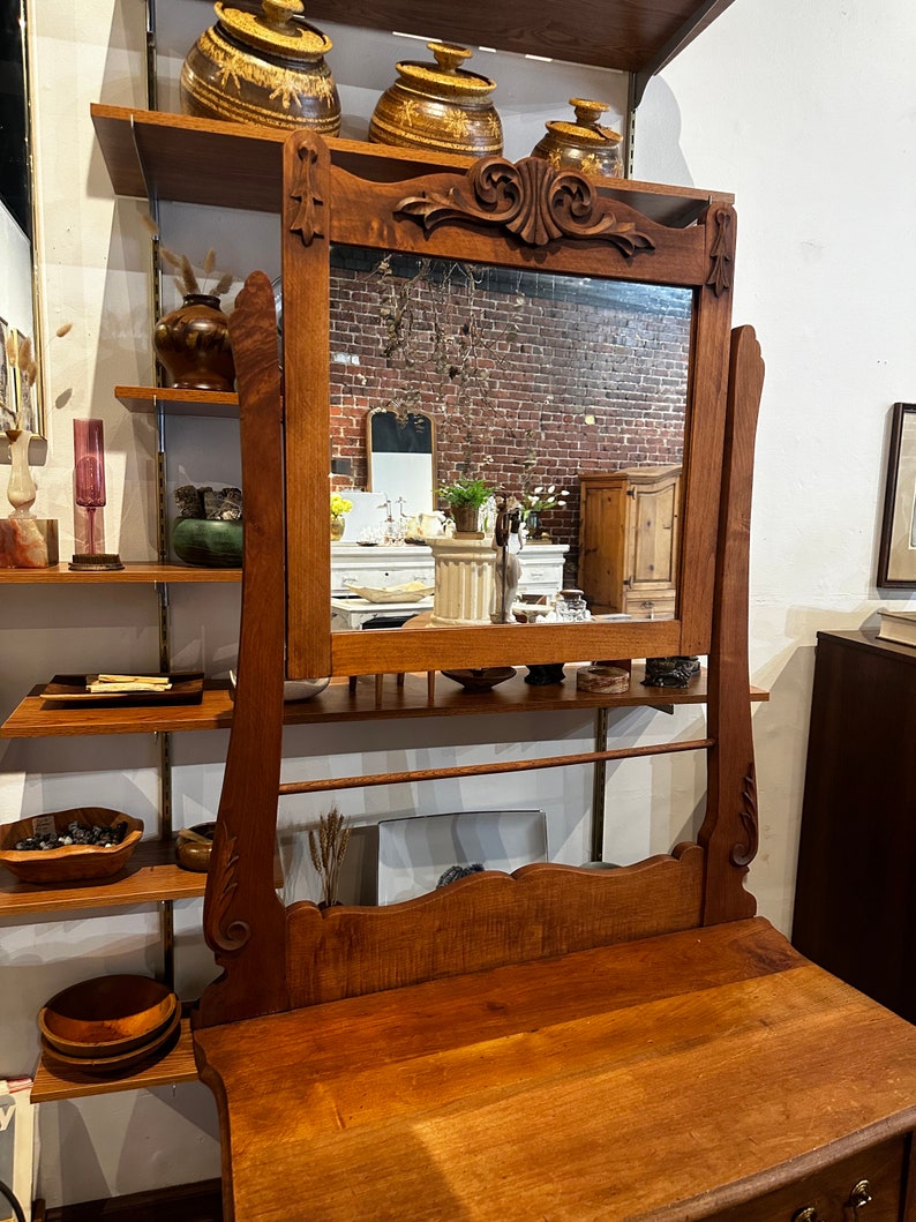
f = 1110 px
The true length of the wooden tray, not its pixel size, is 0.31 meters.
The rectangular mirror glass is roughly 0.57 meters across.
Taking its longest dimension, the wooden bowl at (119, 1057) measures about 0.23 meters.
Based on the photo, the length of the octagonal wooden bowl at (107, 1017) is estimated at 0.27 meters.
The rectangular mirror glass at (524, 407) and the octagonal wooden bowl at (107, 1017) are 1.43 meters apart.
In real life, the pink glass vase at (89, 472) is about 0.25 meters long.
